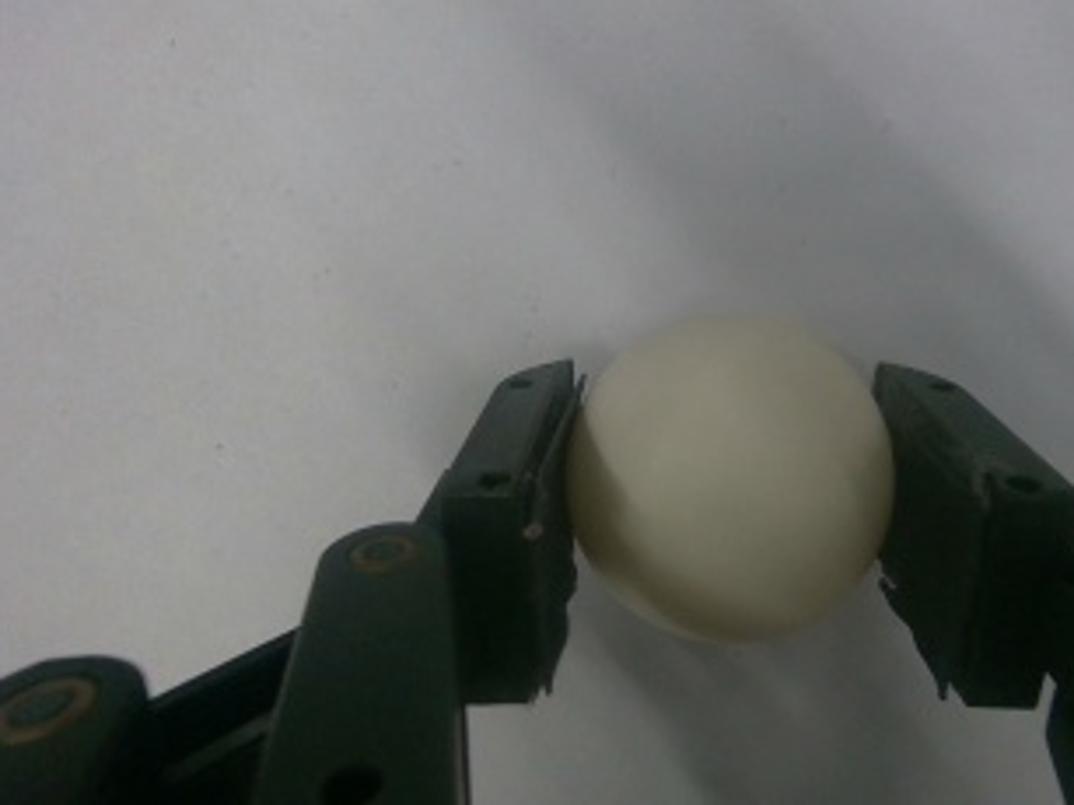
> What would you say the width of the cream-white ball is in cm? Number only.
3.6
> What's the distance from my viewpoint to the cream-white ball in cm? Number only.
7.9
